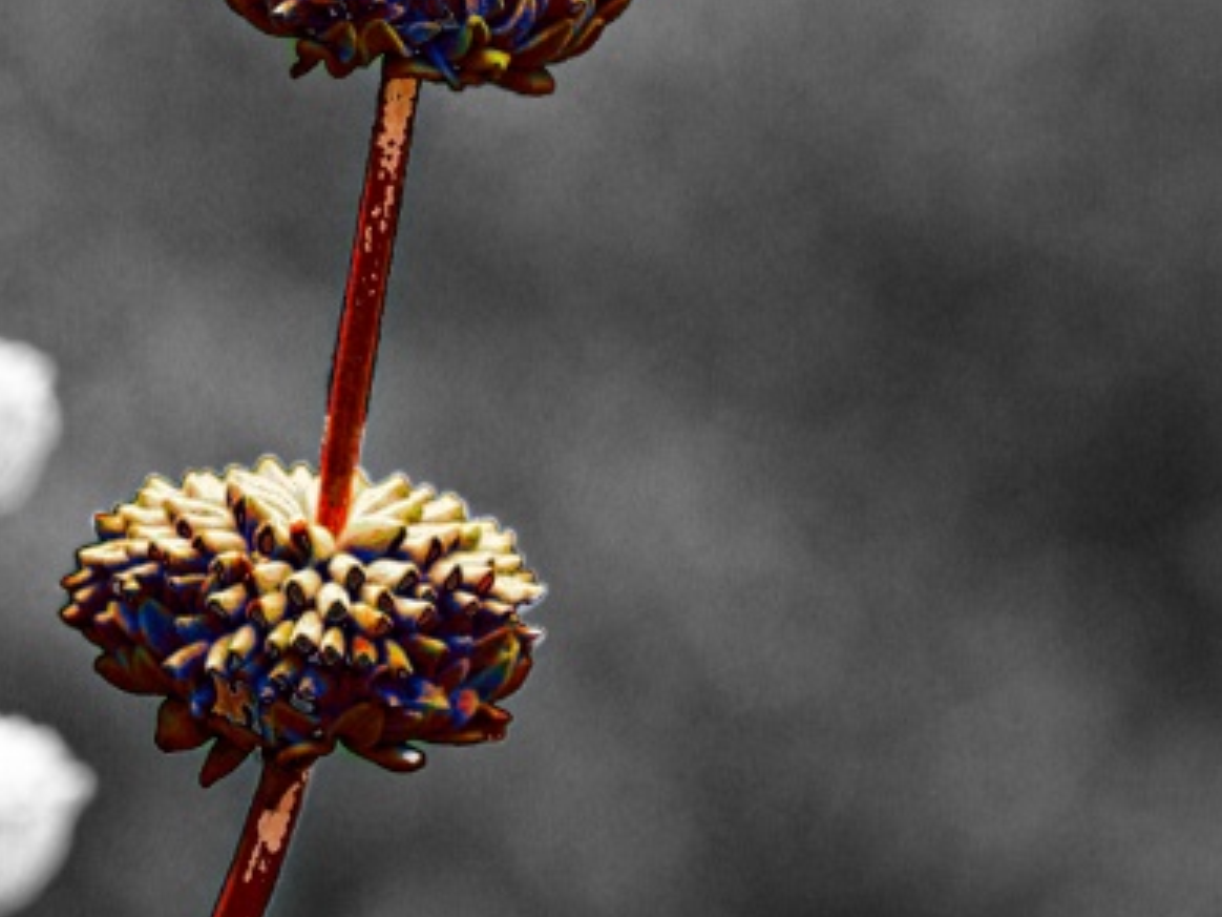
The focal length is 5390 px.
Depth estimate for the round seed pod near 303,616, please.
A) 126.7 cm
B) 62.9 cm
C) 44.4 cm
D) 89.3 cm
C

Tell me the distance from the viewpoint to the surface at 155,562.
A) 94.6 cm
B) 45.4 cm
B

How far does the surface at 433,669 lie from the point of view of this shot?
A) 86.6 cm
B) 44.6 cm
B

